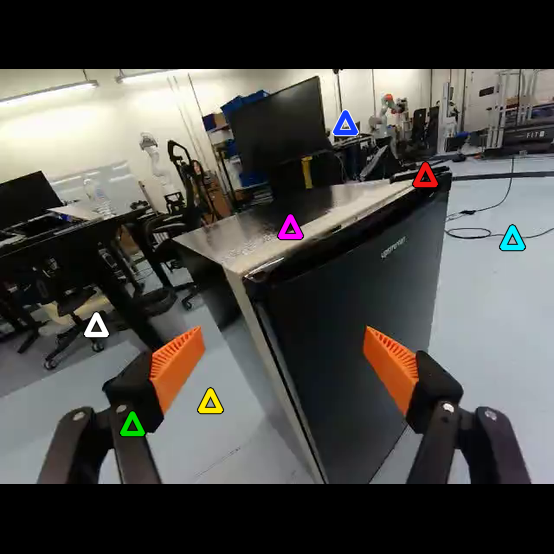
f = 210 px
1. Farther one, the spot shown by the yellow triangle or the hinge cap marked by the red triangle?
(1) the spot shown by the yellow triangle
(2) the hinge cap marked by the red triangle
(1) the spot shown by the yellow triangle
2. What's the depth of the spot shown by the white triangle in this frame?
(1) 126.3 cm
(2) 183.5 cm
(2) 183.5 cm
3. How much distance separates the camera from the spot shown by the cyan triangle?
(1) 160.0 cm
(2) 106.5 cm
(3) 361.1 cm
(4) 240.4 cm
(1) 160.0 cm
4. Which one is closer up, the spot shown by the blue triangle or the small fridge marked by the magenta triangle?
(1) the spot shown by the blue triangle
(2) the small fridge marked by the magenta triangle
(2) the small fridge marked by the magenta triangle
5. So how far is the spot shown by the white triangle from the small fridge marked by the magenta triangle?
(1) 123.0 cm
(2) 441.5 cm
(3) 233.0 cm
(3) 233.0 cm
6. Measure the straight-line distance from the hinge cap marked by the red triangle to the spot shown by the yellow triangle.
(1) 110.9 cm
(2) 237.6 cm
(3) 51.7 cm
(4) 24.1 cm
(1) 110.9 cm
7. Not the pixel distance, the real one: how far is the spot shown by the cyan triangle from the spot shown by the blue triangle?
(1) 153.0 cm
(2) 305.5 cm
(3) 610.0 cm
(3) 610.0 cm
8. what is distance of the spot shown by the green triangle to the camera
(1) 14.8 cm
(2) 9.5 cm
(2) 9.5 cm
